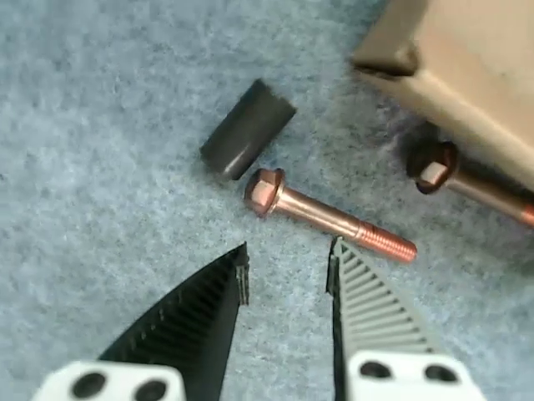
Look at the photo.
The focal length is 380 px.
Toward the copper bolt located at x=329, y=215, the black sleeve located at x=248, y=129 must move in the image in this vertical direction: down.
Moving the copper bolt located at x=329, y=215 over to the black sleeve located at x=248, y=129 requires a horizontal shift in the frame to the left.
